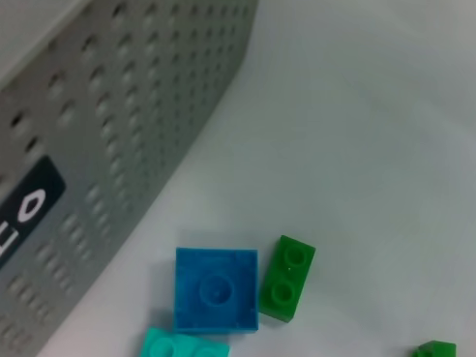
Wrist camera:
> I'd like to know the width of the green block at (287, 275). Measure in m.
That'd be about 0.016m.
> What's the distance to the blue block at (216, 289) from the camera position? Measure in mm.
Approximately 224mm.
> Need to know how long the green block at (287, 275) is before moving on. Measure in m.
close to 0.033m
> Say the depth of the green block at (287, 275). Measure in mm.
Roughly 233mm from the viewpoint.
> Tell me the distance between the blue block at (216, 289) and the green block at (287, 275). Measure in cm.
Straight line: 2.9cm.
